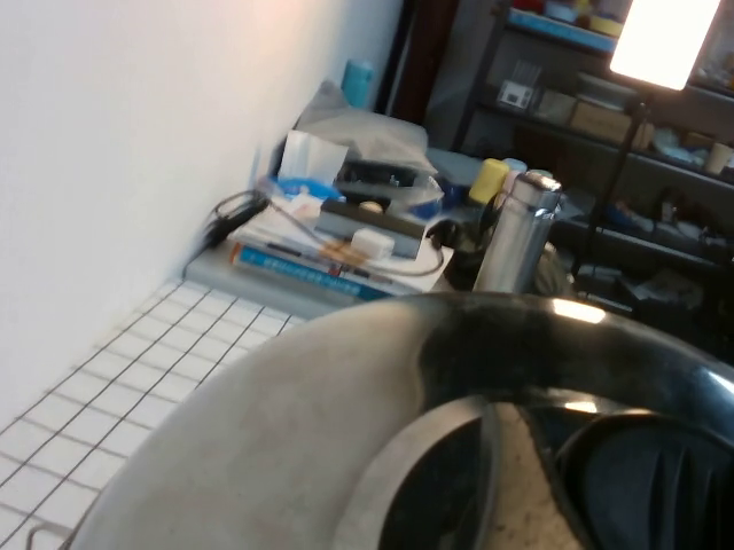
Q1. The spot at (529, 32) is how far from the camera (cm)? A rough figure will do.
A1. Roughly 297cm

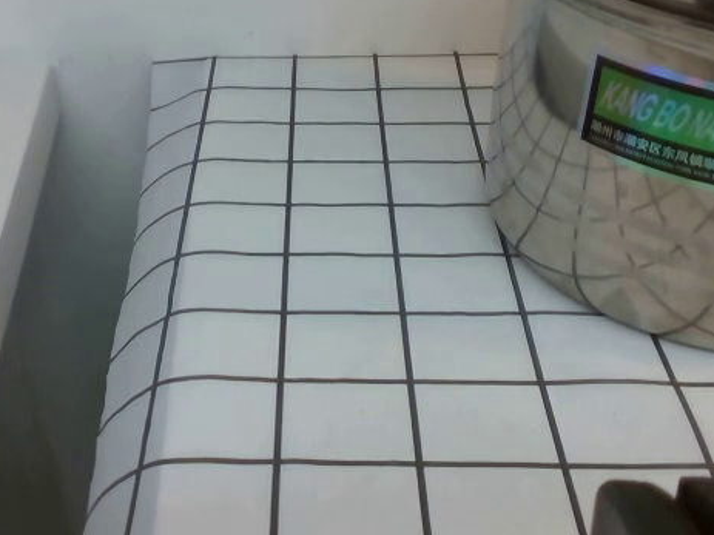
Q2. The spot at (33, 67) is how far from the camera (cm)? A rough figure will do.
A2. Roughly 49cm

